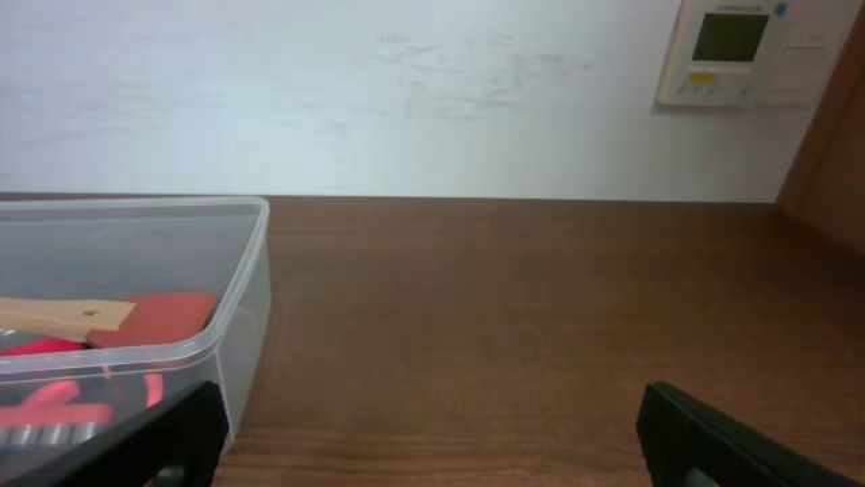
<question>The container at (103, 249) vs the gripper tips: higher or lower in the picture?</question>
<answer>higher</answer>
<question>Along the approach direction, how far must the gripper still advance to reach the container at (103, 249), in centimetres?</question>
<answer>25.2 centimetres</answer>
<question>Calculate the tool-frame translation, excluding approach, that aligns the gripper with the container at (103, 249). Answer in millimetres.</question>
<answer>left by 272 millimetres; down by 84 millimetres</answer>
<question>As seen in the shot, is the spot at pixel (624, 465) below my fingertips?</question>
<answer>yes</answer>
